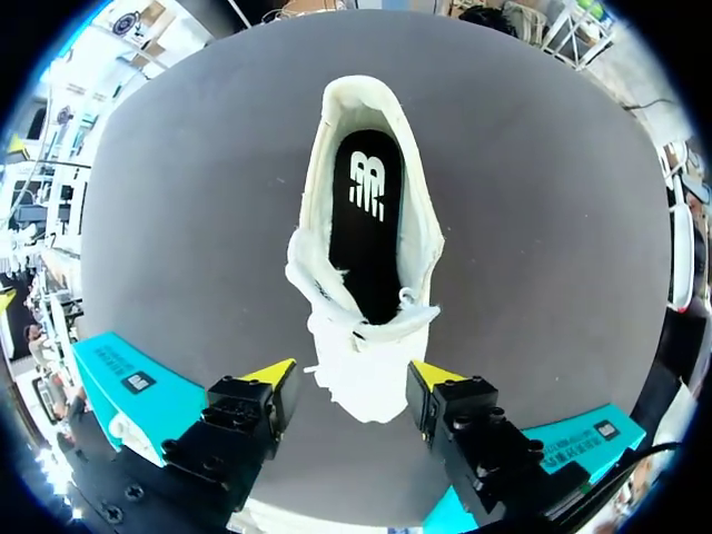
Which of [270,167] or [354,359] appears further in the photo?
[270,167]

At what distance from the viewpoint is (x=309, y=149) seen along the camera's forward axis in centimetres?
23.1

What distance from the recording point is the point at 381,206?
0.609 feet

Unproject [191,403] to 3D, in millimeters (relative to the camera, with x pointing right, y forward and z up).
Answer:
(-240, 248, -194)

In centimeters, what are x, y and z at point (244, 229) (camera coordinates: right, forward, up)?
(-12.6, 24.8, 5.0)

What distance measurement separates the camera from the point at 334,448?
258mm

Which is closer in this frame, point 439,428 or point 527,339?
point 439,428

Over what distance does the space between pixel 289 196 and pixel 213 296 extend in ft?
0.524

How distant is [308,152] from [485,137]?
0.202 m

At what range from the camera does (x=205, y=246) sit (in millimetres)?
258

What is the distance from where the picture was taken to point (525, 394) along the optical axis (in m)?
0.218

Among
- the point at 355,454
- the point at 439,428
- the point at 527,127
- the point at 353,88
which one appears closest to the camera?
the point at 439,428

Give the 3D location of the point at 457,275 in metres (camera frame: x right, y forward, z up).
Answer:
(0.105, 0.221, -0.003)

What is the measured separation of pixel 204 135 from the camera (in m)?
0.247

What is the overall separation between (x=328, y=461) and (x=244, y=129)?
1.550ft

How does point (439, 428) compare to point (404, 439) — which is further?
point (404, 439)

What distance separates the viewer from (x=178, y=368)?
0.939 feet

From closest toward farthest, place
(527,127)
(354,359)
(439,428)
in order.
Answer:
(439,428) → (354,359) → (527,127)

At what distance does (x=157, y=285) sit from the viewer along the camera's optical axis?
27.8 centimetres

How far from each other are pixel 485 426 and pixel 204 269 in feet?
1.042

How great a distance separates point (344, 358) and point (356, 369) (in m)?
0.013

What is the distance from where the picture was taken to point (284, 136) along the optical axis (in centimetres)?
23.3

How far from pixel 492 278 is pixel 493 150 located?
0.144 metres
